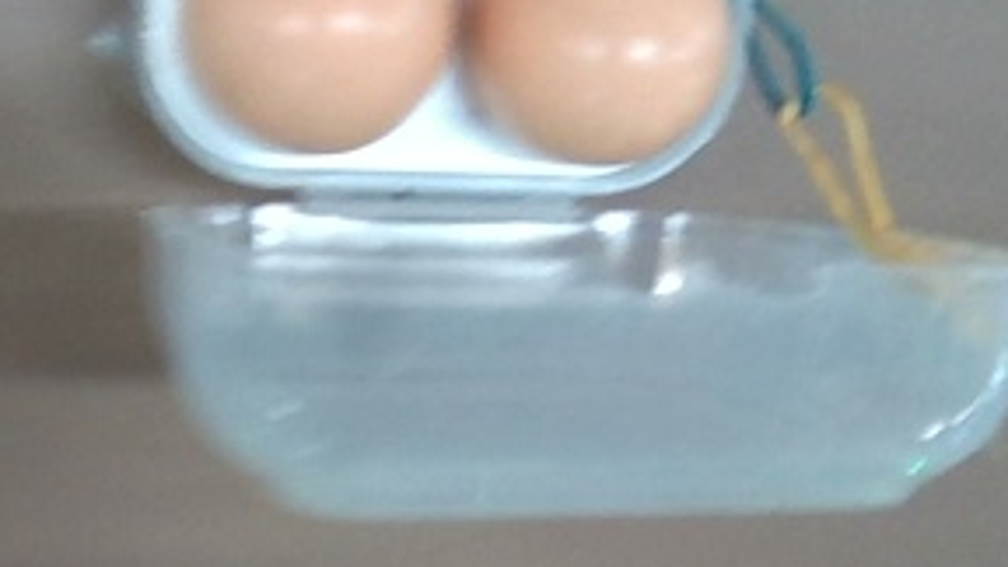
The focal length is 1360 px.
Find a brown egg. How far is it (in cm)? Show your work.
Position in the image: (593, 5)
Edges: (467, 28), (729, 28)
Size in the image = 729 − 467 = 262 px
Physical size ≈ 4.0 cm
Depth = focal length × physical size ÷ size in the image = 1360 × 4.0 ÷ 262 = 20.8 cm
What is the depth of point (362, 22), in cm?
20.0
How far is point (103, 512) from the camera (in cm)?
28.6
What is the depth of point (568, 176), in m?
0.226
